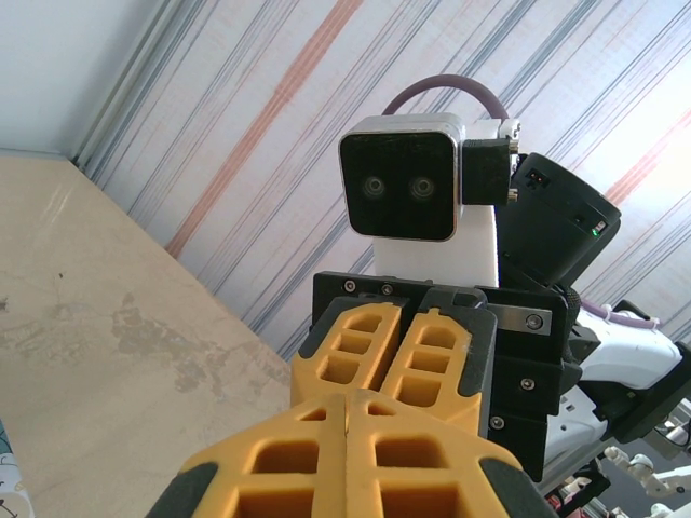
The spot at [391, 176] is how far from the camera?
That's 15 centimetres.

Depth of the spot at [611, 178] from the viewer?
65 centimetres from the camera.

Do you think the spot at [427, 281] or the spot at [419, 403] is closer to the camera?
That's the spot at [419, 403].

